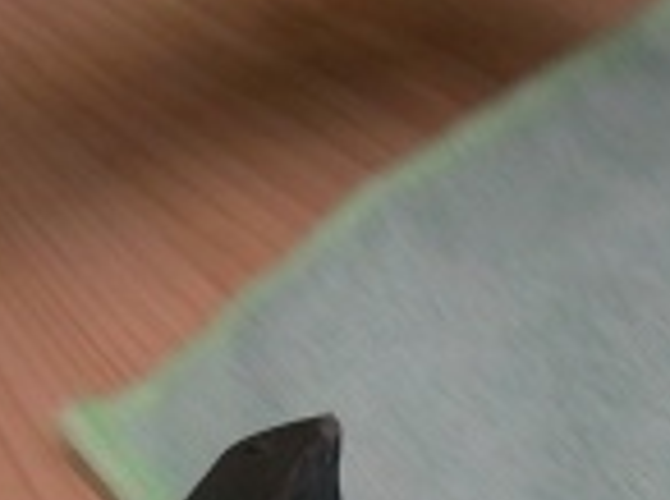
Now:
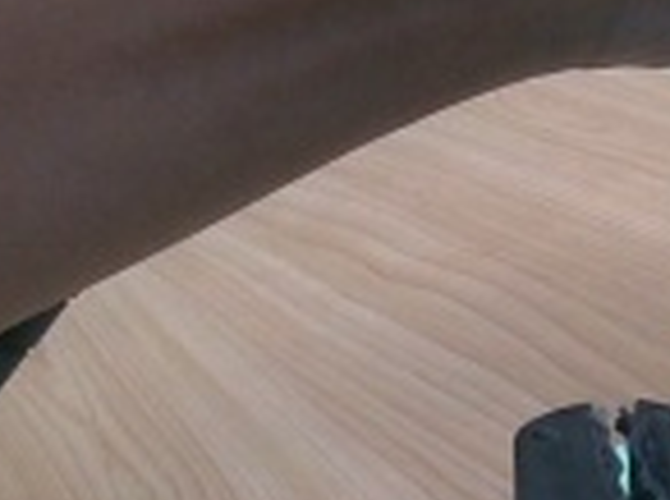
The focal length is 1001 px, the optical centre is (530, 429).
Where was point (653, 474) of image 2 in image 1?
on the gripper
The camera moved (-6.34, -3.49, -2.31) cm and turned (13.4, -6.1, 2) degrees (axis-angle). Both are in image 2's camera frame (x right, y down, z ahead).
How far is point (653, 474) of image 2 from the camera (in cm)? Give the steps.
In image 1: it moves with the camera, so can't triangulate
Depth ≈ 9.2 cm
